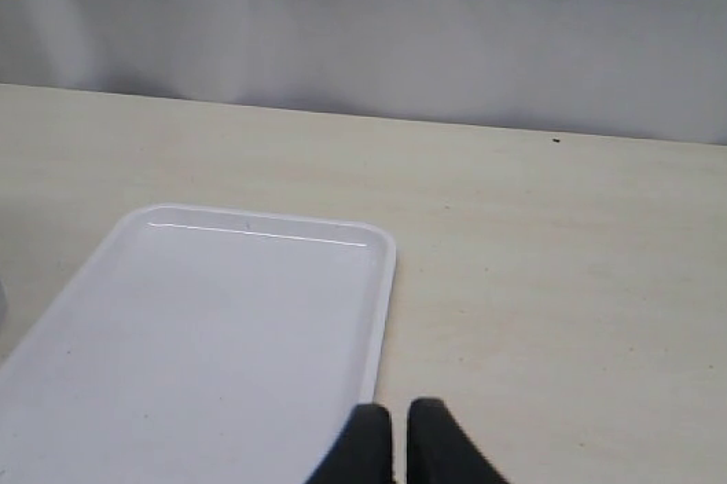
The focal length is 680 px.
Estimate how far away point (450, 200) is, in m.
0.571
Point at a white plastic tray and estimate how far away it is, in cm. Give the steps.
Position in the image: (195, 371)
Endpoints: (15, 352), (371, 397)
Size in pixels = sqrt((371 - 15)^2 + (397 - 352)^2) = 359 px
Physical size ≈ 20.7 cm
Distance = focal length * physical size / size in pixels = 680 * 20.7 / 359 = 39.2 cm
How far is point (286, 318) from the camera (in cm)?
43.7
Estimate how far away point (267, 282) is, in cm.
46.6
